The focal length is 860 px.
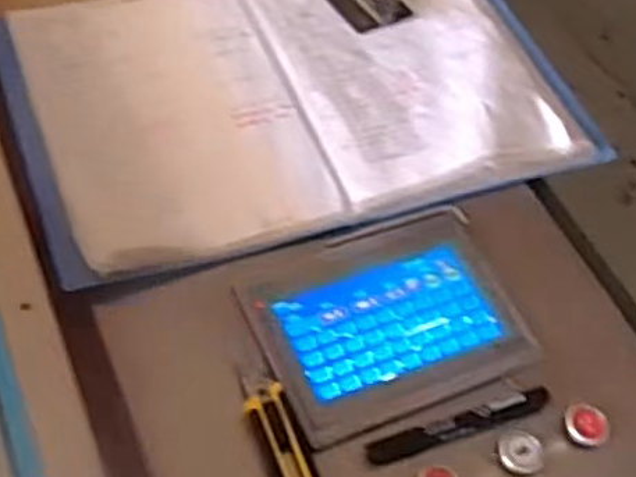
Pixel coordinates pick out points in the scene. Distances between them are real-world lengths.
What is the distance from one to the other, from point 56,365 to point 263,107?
32.2 cm

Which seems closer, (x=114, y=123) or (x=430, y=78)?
(x=114, y=123)

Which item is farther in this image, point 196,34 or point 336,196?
point 196,34

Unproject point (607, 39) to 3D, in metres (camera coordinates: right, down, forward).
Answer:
(0.678, -0.467, 2.056)

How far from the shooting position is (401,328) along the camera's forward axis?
643 millimetres

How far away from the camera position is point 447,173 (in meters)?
0.699

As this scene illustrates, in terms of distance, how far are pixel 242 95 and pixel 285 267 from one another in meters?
0.171

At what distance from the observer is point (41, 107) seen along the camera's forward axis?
703 mm

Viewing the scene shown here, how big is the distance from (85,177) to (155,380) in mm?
176

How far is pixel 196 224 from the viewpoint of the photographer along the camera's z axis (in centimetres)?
64.9

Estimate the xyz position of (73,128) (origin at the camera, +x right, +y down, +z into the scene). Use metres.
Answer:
(-0.199, -0.090, 0.691)

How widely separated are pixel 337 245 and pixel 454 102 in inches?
6.96

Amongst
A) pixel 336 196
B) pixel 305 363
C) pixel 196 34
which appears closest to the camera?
pixel 305 363

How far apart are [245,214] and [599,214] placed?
3.760 feet

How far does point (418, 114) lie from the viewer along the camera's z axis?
0.740 meters

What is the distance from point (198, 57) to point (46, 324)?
1.081ft

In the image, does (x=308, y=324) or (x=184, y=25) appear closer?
(x=308, y=324)

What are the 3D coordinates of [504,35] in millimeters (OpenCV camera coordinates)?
(173, -189, 810)

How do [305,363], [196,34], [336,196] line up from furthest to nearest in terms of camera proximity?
[196,34] → [336,196] → [305,363]

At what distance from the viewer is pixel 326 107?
2.430ft

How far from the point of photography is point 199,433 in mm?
578

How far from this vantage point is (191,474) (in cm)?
56.6

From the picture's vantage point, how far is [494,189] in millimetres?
700
